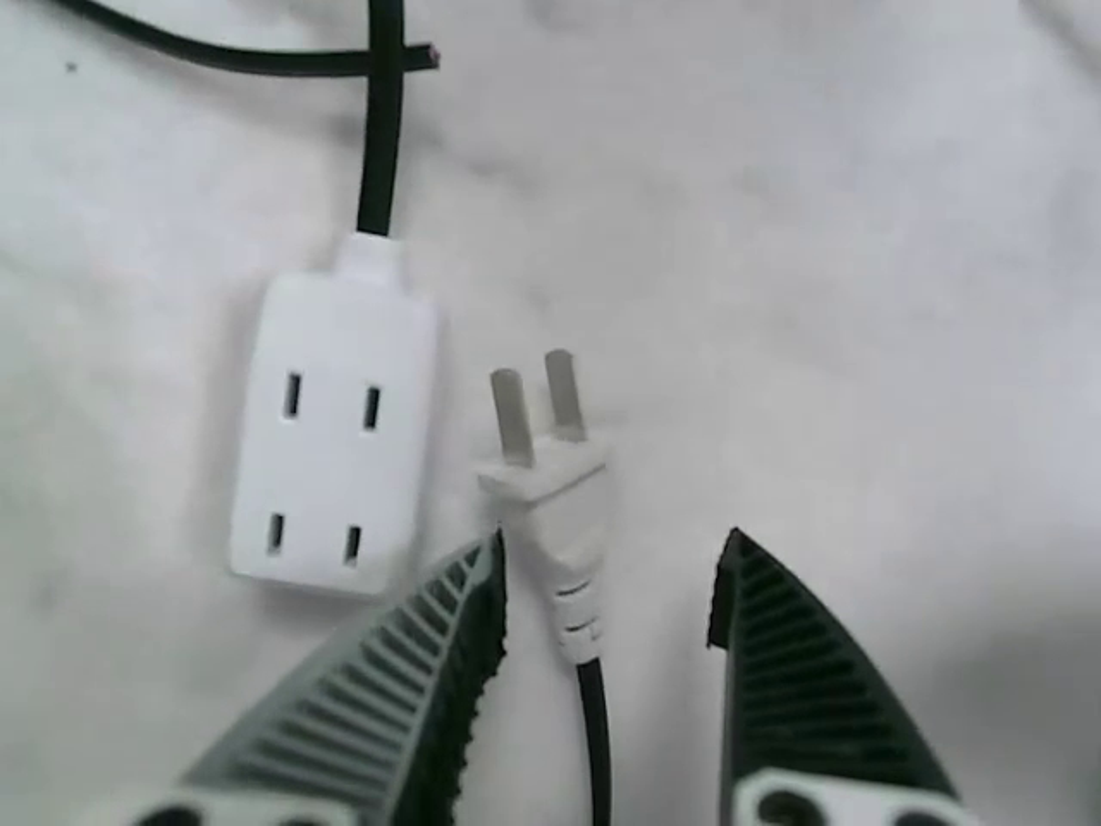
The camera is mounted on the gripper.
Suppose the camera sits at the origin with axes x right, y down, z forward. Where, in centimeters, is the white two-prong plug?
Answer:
(0.2, 1.4, 13.7)
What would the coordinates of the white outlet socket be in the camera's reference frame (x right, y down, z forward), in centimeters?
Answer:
(-3.5, 0.4, 13.6)
